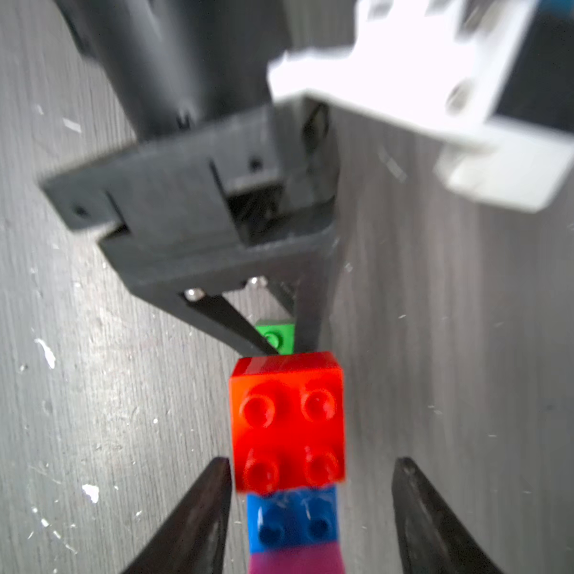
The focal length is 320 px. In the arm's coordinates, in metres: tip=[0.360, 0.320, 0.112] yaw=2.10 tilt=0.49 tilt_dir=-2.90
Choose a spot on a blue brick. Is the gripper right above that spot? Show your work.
Blue brick: pixel (290, 517)
Where the gripper would land: (325, 472)
Error right in the picture ≈ -0.010 m
Error up in the picture ≈ -0.019 m
Picture right, in the arm's axes = (cos(yaw), sin(yaw)) = (cos(2.10), sin(2.10)) = (-0.505, 0.863)
Picture up, in the arm's axes = (-sin(yaw), cos(yaw)) = (-0.863, -0.505)
Move = error right × picture right + error up × picture up = -0.010 × (-0.505, 0.863) + (-0.019) × (-0.863, -0.505) = (0.021, 0.001) m
Target = tip + move = (0.360, 0.320) + (0.021, 0.001) = (0.381, 0.321) m
Length of the move = √(0.021² + 0.001²) = 0.021 m
Lined up (within 0.02 m)? 0.021 ≥ 0.02, so no
